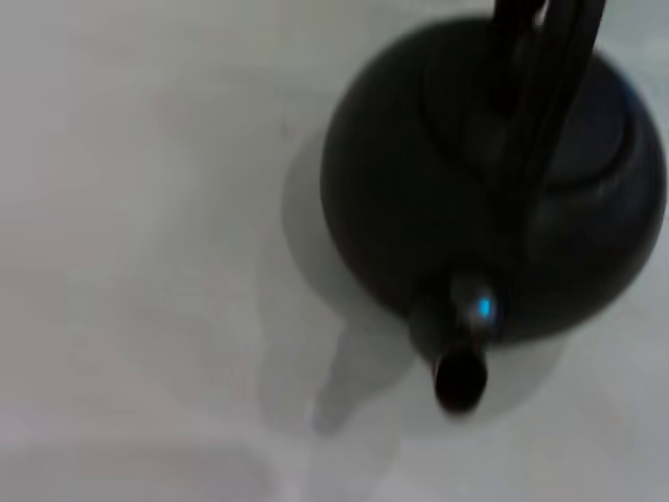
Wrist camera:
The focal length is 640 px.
I need to know which of point (43, 109) and the teapot at (418, 187) is farther from the camera. Reply in plain English. Answer: Of point (43, 109) and the teapot at (418, 187), the more distant from the viewpoint is point (43, 109).
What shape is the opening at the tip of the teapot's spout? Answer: Round or oval
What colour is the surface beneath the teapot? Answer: The surface is a pale greyish white.
How far are the teapot at (418, 187) and point (573, 471) from each other? Give it in cm. No need to be exact. Reply in plain English. Answer: The estimated distance from point (573, 471) to the teapot at (418, 187) is 13 cm.
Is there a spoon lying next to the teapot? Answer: No, there isn't
